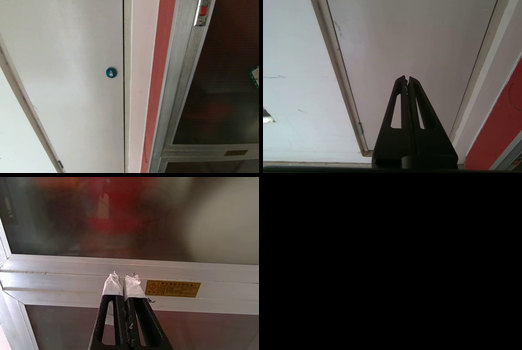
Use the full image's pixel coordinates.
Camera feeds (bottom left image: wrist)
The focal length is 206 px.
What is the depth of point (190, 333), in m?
0.480
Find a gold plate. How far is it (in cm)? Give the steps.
Pixel: (172, 288)
Opposite edges: (145, 287), (199, 289)
Apparent span = √((199 − 145)² + (289 − 287)²) = 54 px
Physical span ≈ 10.2 cm
Distance from the camera = focal length × physical span ÷ apparent span = 206 × 10.2 ÷ 54 = 38.9 cm
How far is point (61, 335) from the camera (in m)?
0.504
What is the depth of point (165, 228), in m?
0.317
